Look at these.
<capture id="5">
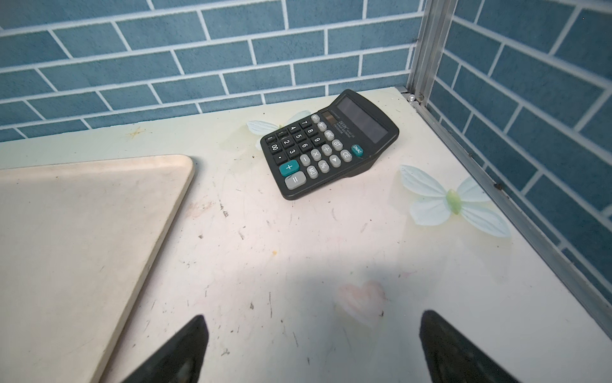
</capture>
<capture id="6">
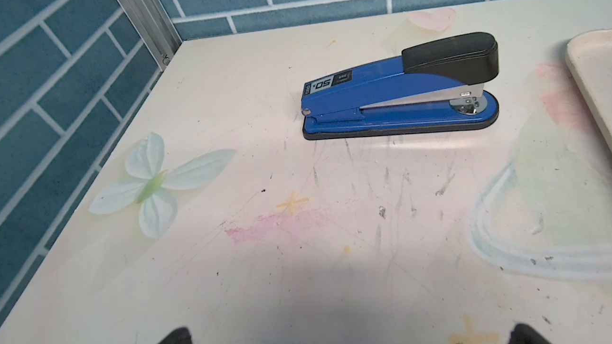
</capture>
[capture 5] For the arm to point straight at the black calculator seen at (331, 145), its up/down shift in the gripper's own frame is 0.024 metres up.
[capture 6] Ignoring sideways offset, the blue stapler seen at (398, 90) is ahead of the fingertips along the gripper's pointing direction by 0.162 metres.
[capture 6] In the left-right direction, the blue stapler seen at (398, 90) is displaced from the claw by 0.038 metres to the right.
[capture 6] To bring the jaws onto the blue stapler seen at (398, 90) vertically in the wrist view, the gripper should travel 0.021 metres up.
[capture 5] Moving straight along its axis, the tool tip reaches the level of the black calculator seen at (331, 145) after 0.199 metres.
